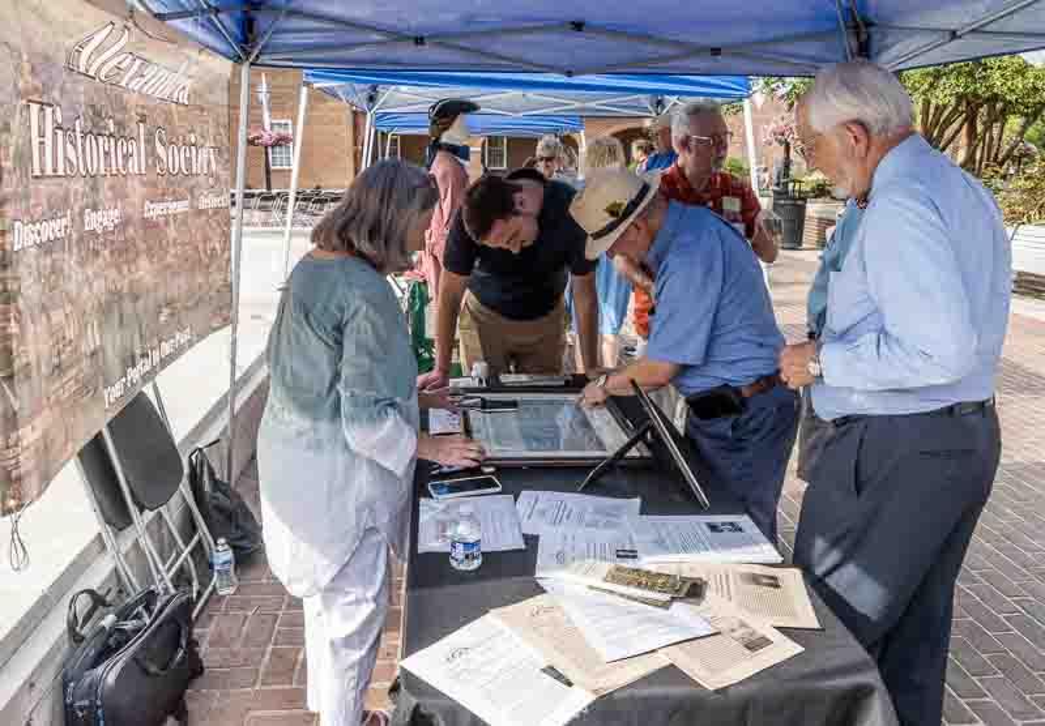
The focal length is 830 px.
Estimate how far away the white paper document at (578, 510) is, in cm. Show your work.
Edges: (516, 510), (639, 514)
Actual size ≈ 27.4 cm
Size in pixels = √((639 - 516)² + (514 - 510)²) = 123 px
Distance from the camera = focal length × actual size / size in pixels = 830 × 27.4 / 123 = 184.9 cm
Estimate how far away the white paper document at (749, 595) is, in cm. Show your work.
Edges: (653, 568), (804, 580)
Actual size ≈ 27.6 cm
Size in pixels = √((804 - 653)² + (580 - 568)²) = 151 px
Distance from the camera = focal length × actual size / size in pixels = 830 × 27.6 / 151 = 151.7 cm
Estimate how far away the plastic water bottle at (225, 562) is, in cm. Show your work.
Edges: (218, 538), (228, 595)
Actual size ≈ 22.7 cm
Size in pixels = √((228 - 218)² + (595 - 538)²) = 58 px
Distance from the camera = focal length × actual size / size in pixels = 830 × 22.7 / 58 = 324.8 cm
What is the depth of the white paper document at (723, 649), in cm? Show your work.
Edges: (701, 601), (787, 660)
Actual size ≈ 16.6 cm
Size in pixels = √((787 - 701)² + (660 - 601)²) = 104 px
Distance from the camera = focal length × actual size / size in pixels = 830 × 16.6 / 104 = 132.5 cm
